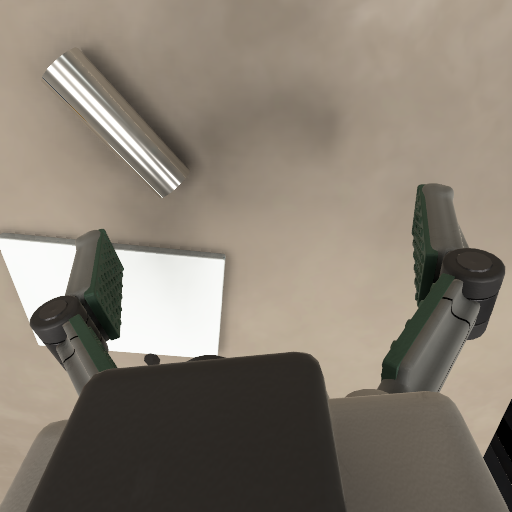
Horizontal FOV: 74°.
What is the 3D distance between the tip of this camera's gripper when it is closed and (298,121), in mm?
103

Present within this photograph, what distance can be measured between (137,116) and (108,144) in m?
0.025

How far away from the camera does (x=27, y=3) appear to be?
18.6 centimetres

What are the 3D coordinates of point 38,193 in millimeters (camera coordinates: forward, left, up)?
(254, 162, 47)

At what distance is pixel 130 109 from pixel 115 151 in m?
0.027

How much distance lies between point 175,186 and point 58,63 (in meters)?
0.087

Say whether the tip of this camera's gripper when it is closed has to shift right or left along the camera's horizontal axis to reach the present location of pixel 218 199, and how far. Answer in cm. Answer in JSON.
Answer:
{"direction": "left", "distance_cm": 2.9}

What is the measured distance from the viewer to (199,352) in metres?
0.346

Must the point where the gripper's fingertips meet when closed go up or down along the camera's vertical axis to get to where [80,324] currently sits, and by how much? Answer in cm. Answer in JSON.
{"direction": "down", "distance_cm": 3.4}

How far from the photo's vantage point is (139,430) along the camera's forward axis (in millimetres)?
37

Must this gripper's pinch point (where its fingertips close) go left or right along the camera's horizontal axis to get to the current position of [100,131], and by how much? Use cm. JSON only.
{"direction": "left", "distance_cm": 9.2}

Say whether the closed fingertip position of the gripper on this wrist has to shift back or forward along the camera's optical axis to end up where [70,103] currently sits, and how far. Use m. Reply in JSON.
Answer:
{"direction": "forward", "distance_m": 0.034}

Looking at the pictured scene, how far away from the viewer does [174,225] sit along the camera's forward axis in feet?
0.883

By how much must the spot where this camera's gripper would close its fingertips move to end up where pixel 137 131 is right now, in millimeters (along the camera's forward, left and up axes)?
(46, 72, 62)

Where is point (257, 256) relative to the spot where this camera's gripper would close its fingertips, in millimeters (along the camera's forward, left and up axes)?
(129, 0, -13)

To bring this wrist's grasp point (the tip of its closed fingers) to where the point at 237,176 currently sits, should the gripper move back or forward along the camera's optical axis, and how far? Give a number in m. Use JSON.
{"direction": "forward", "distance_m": 0.087}

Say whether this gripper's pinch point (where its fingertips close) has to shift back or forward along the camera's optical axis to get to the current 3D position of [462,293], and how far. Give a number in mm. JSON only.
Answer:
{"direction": "back", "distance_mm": 60}

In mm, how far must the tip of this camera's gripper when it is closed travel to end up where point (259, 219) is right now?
109

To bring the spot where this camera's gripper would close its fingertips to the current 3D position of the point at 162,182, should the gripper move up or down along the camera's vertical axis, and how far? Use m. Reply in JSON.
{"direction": "up", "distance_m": 0.035}

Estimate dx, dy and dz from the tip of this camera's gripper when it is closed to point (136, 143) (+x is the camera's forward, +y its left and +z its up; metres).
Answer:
(0.047, 0.073, 0.055)
